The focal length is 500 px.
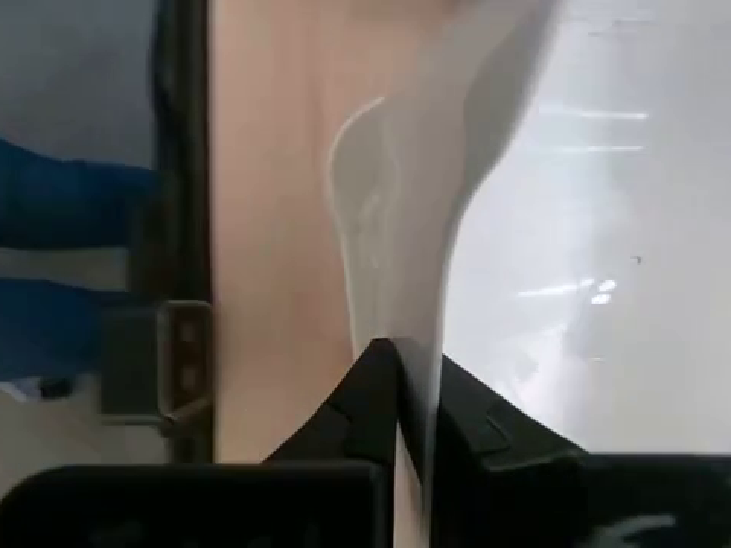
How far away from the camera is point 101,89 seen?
0.92 metres

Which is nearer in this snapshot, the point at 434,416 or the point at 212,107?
the point at 434,416

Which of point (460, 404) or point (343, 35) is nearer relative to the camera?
point (460, 404)

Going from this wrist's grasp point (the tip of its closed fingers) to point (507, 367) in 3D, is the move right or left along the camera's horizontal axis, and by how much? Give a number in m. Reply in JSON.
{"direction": "right", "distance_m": 0.048}

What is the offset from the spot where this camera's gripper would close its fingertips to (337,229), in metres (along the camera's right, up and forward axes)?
(-0.020, 0.040, 0.121)

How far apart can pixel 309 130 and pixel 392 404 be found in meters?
0.18

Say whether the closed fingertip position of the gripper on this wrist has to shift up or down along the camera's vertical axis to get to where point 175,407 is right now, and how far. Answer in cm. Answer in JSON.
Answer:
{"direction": "down", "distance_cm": 3.0}

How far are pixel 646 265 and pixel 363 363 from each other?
0.572 feet

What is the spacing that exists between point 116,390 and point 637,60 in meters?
0.25

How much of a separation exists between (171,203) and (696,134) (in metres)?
0.24

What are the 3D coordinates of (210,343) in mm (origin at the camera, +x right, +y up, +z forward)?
(-69, -31, 219)

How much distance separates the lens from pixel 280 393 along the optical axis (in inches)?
8.88

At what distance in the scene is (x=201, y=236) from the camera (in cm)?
22.9

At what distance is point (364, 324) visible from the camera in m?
0.22

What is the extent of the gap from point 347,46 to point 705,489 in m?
0.24

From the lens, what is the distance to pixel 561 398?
20.6 centimetres

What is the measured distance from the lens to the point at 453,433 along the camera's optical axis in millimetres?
68

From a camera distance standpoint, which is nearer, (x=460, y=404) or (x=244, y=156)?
(x=460, y=404)

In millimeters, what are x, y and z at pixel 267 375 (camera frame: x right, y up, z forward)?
(-45, -47, 226)

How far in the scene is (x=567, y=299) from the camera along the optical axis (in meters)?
0.21

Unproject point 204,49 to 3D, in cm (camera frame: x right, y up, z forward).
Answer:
(-7.8, 10.9, 23.6)

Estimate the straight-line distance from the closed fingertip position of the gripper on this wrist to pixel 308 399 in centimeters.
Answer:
12.7

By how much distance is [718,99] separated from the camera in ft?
0.72

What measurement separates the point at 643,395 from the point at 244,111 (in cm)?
22.1

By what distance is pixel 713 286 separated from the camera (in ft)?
0.72
